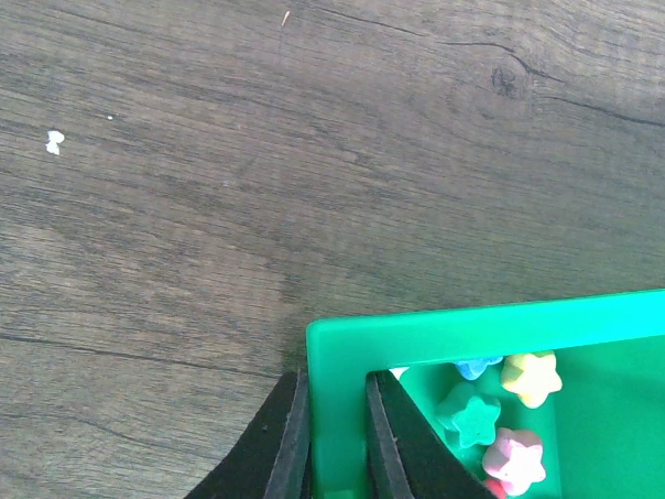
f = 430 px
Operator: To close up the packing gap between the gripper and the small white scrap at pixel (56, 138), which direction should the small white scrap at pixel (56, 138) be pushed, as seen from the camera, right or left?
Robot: Right
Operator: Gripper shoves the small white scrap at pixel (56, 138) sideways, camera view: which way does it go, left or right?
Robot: Left
